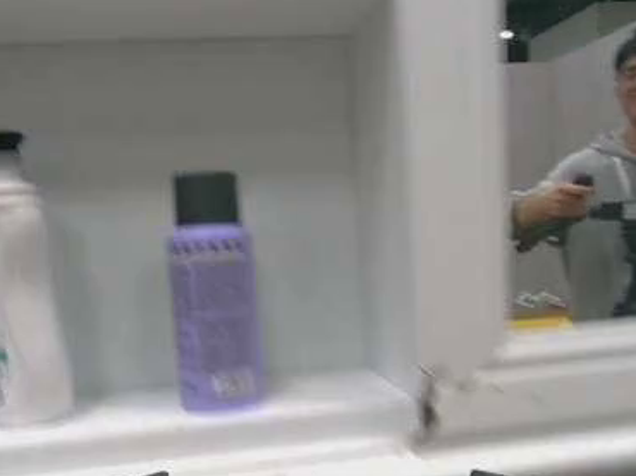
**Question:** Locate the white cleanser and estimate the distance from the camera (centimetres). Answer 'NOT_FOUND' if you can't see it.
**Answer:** (11, 279), 32.0 centimetres

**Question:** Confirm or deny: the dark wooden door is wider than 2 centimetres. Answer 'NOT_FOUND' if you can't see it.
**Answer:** NOT_FOUND

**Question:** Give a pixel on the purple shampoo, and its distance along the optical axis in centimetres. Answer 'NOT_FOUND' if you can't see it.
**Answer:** (212, 296), 32.8 centimetres

